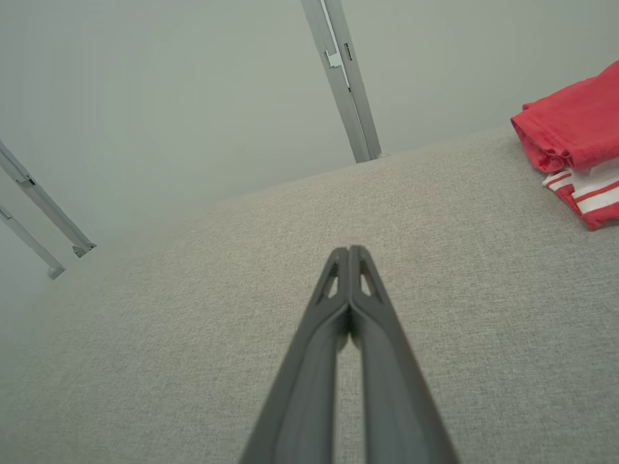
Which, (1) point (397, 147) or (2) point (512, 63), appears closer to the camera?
(2) point (512, 63)

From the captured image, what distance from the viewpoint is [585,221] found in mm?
211

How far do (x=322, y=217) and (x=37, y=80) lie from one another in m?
0.958

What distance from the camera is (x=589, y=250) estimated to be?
0.199 m

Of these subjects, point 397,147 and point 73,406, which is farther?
point 397,147

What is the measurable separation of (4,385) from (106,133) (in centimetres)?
74.2

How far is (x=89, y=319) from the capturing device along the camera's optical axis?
398mm

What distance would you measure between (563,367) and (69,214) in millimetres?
1367

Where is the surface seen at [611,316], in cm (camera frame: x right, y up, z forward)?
(17.3, -4.9, 16.3)

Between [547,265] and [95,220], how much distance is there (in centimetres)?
128.7

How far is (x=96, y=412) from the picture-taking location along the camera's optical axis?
27.6 centimetres

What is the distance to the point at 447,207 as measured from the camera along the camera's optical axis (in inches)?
11.49

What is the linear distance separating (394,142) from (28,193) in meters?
1.153

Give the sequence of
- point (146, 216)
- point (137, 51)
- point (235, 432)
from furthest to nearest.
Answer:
point (146, 216)
point (137, 51)
point (235, 432)

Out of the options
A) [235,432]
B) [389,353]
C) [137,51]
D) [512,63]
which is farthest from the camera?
[137,51]

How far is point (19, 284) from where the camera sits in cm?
98.4

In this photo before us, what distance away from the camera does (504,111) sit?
0.678 meters

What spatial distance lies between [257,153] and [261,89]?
16.4 centimetres

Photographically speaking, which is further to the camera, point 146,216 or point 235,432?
point 146,216

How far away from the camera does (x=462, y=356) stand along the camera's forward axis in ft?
0.604

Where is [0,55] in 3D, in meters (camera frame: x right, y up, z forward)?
(-0.794, 0.452, 0.829)

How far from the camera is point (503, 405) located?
158 millimetres

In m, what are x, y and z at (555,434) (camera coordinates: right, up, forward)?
(0.119, -0.099, 0.141)
